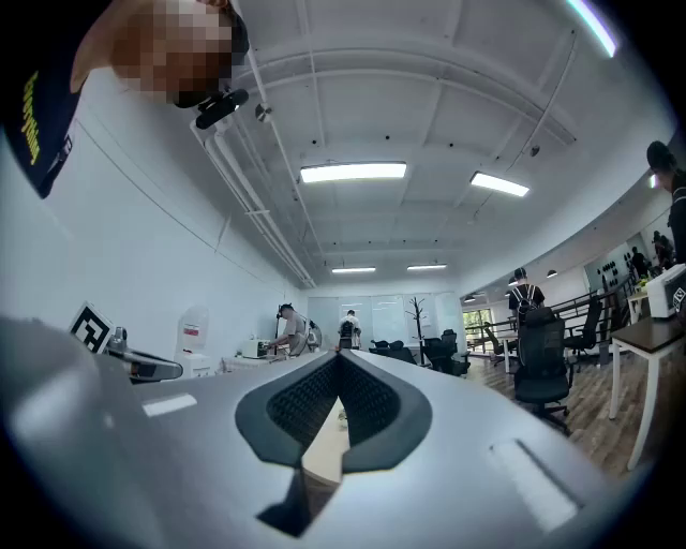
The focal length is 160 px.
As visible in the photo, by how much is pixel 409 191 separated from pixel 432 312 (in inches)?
156.52

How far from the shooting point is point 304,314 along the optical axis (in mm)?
5103

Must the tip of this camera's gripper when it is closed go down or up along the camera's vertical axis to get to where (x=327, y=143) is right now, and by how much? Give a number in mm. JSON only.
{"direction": "up", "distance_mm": 1976}

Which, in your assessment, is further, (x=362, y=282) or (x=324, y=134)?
(x=362, y=282)

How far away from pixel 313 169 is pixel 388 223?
280.6 centimetres

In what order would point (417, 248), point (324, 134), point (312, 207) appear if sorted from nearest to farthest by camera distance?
point (324, 134)
point (312, 207)
point (417, 248)

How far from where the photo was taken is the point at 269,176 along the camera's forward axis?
212.2 centimetres

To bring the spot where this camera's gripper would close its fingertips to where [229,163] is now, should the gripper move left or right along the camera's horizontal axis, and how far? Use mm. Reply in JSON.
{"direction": "left", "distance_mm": 1247}

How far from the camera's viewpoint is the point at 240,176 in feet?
5.085

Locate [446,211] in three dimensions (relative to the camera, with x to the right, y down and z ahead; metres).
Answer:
(2.470, -1.436, 3.354)

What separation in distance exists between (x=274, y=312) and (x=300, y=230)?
2147 mm

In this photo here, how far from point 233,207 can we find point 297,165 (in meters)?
1.267

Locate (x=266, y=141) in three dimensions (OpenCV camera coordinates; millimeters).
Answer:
(-1127, -1935, 1876)

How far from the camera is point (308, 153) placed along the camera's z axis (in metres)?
2.193

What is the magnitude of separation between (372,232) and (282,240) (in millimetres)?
2499

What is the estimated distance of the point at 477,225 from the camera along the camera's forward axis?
3.780 metres

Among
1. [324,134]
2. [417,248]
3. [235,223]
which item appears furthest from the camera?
[417,248]

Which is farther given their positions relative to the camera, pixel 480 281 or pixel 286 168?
pixel 480 281

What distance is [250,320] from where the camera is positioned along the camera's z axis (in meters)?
2.589

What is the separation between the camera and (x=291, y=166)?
2397mm

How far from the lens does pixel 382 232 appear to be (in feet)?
14.212

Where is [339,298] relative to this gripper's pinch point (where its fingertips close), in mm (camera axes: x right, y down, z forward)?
(-111, 841, 5268)

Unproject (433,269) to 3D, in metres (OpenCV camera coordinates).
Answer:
(3.312, -0.083, 5.466)

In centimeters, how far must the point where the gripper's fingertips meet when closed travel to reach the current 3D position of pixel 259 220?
263.8

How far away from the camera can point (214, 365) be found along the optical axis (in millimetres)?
1632

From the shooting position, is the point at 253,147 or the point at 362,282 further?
the point at 362,282

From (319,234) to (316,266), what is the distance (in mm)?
1549
